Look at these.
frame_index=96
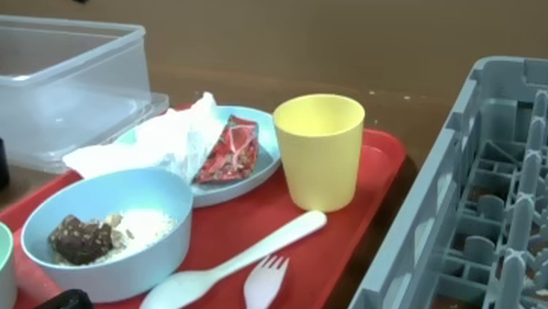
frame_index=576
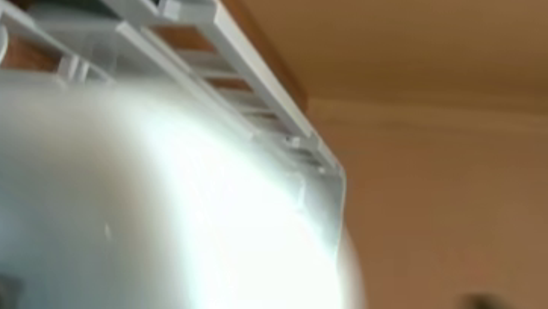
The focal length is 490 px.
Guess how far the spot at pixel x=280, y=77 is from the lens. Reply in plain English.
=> Looks like 55.0 cm.
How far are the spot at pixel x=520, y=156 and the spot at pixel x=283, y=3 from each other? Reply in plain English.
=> Best guess: 34.7 cm.
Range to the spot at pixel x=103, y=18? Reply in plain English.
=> It's roughly 20.7 cm from the lens.
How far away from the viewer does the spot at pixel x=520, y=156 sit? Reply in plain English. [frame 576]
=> Its depth is about 56.8 cm.
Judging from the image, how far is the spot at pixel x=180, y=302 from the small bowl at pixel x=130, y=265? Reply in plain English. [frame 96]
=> Somewhere around 4.1 cm.
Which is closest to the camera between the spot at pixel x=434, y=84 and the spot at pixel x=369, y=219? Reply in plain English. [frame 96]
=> The spot at pixel x=369, y=219 is closer.
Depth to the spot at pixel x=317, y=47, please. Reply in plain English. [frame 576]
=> I'd estimate 51.0 cm.
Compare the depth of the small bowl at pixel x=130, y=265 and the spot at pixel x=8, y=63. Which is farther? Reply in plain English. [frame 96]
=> The spot at pixel x=8, y=63.
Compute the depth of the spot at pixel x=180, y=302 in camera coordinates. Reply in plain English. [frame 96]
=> Roughly 34.2 cm.
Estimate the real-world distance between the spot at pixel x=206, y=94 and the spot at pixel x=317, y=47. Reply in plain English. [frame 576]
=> Approximately 25.7 cm.
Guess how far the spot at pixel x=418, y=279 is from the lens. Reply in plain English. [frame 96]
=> Its depth is about 26.5 cm.
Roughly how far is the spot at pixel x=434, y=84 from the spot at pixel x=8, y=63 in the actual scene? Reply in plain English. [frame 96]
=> My estimate is 60.6 cm.
